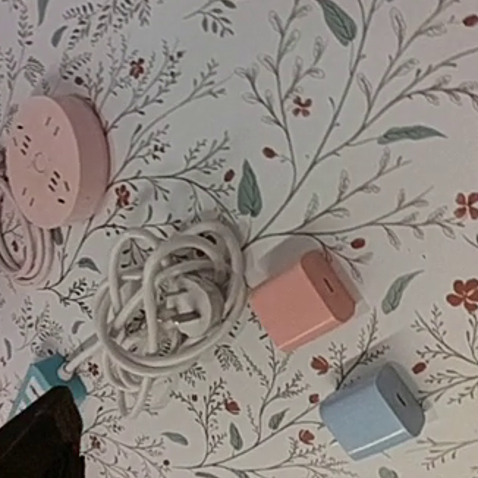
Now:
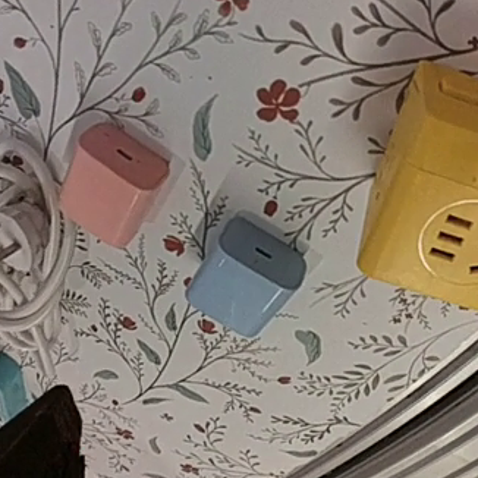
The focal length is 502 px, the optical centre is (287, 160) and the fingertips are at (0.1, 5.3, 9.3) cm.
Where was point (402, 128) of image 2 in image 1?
out of view
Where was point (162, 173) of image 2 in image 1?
[350, 311]
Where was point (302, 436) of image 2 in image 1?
out of view
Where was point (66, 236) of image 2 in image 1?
[229, 321]
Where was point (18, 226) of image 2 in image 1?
[208, 301]
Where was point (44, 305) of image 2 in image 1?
[174, 366]
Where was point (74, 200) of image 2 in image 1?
[270, 301]
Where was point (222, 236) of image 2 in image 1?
[378, 377]
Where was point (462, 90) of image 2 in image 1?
out of view
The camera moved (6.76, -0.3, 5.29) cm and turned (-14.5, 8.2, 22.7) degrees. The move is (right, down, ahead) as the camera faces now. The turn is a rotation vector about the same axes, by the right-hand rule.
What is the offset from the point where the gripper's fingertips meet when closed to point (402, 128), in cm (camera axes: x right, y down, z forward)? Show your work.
Same point in image 1: out of view, so can't triangulate
Depth by eye ≈ 15.3 cm
Right of the camera = (x - centre x) · depth / focal length = (402 - 287) · 15.3 / 502 = 3.5 cm
Down from the camera = (y - centre y) · depth / focal length = (128 - 160) · 15.3 / 502 = -1.0 cm
From the fingertips = (right, down, depth) - fingertips = (3.5, -1.0, 15.3) - (0.1, 5.3, 9.3) = (3.4, -6.3, 6.0) cm
Between the fingers? no
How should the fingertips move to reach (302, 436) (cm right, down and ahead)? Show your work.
Same point in image 1: out of view, so can't triangulate
Depth by eye ≈ 30.3 cm
Right of the camera ≈ 1.0 cm
Down from the camera ≈ 18.6 cm
From the fingertips = (right, down, depth) - fingertips = (1.0, 18.6, 30.3) - (0.1, 5.3, 9.3) = (0.9, 13.3, 21.0) cm
Between the fingers? no
